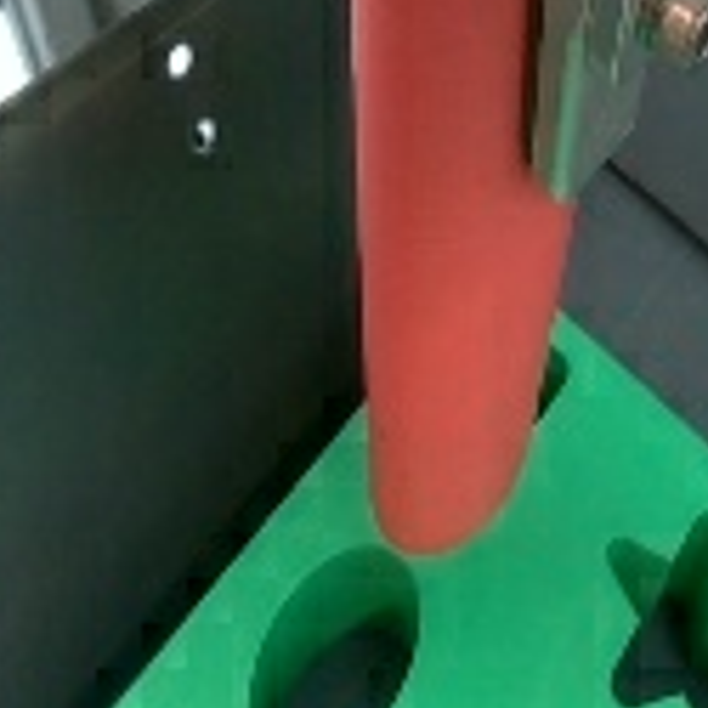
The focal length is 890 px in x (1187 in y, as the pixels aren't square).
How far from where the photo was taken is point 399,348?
0.179m

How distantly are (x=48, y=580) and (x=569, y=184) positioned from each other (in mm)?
198

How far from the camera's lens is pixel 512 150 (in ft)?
0.459

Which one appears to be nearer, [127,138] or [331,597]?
[127,138]

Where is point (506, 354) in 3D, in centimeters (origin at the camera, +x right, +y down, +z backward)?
(3.2, 0.0, -18.0)

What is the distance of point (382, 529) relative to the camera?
0.270m

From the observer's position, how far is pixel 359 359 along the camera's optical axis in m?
0.338

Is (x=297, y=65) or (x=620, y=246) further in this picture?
(x=620, y=246)

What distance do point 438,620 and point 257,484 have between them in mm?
86

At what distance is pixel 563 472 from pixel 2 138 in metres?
0.177

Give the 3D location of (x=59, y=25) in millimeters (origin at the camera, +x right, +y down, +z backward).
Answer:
(-94, -79, -284)

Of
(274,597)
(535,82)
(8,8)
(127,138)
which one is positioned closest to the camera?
(535,82)

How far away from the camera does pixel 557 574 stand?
267 mm

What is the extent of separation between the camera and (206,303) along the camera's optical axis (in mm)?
283

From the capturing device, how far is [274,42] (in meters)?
0.268

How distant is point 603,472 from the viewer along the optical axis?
0.280 meters

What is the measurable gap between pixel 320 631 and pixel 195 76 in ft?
0.450

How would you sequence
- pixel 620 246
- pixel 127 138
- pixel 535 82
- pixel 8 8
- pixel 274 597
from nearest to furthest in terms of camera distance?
pixel 535 82
pixel 127 138
pixel 274 597
pixel 8 8
pixel 620 246

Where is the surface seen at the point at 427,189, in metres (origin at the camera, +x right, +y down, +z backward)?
(0.012, -0.021, -0.145)

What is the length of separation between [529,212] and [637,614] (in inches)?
6.66

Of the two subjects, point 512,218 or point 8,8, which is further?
point 8,8

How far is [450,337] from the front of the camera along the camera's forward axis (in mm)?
172

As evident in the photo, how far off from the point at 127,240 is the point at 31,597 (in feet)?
0.276
